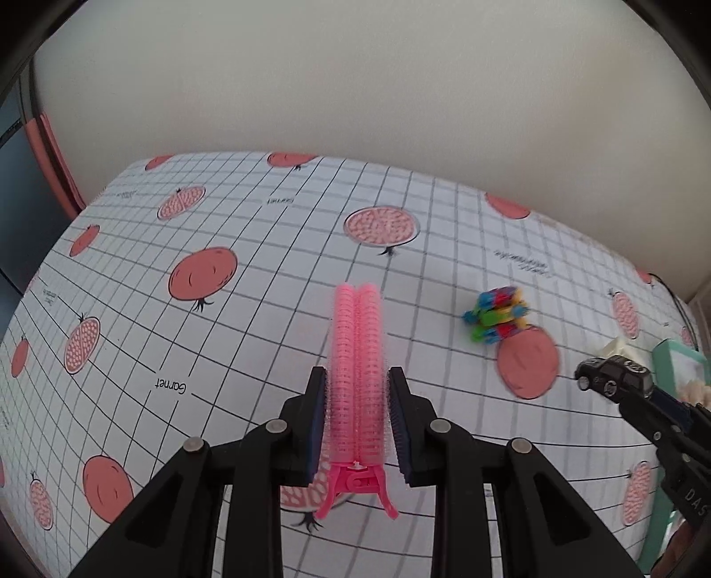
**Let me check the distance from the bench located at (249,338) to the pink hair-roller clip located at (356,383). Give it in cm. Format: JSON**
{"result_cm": 10.8}

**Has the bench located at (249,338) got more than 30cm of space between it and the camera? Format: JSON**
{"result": false}

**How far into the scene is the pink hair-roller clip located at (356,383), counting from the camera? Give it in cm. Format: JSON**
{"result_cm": 10.4}

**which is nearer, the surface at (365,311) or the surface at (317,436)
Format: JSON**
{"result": "surface at (317,436)"}

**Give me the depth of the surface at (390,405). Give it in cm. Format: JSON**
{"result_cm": 10.0}

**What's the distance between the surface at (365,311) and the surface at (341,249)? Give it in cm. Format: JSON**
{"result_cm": 12.1}

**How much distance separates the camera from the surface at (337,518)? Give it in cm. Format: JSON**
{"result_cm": 12.2}

